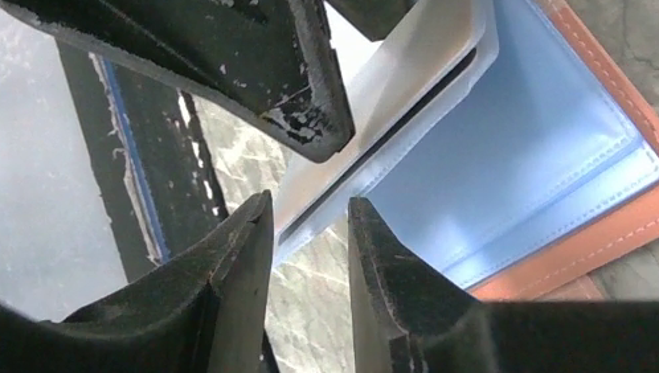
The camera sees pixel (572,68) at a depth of 15 centimeters.
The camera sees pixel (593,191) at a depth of 15 centimeters.
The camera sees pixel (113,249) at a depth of 37 centimeters.
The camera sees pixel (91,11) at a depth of 11 centimeters.
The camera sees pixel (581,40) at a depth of 14 centimeters.
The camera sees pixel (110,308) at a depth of 8 centimeters.
